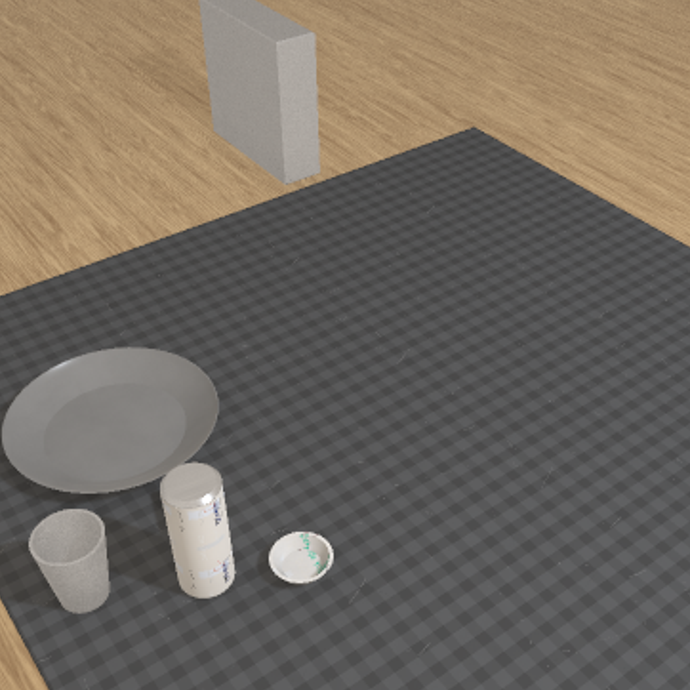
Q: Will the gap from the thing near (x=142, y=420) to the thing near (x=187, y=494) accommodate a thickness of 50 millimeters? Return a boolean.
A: True
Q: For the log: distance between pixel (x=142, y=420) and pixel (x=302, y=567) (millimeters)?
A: 279
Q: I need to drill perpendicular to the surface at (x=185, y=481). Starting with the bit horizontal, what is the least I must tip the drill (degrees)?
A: 90
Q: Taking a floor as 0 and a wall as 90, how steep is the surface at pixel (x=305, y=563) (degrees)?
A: 0
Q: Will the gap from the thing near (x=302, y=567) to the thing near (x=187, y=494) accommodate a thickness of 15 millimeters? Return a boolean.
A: True
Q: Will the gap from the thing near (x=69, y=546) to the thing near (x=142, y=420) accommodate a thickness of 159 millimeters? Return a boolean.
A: False
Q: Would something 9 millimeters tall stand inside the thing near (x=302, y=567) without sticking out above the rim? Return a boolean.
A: True
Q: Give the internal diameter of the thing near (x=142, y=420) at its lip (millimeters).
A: 229
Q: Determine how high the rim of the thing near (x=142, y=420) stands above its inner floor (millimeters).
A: 23
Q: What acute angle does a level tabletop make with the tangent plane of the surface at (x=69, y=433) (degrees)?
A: 0
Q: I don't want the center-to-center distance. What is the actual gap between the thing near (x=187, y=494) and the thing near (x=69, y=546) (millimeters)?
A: 55
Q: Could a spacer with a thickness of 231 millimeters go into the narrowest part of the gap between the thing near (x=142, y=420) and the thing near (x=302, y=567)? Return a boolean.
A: False
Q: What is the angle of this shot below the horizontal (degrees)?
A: 39
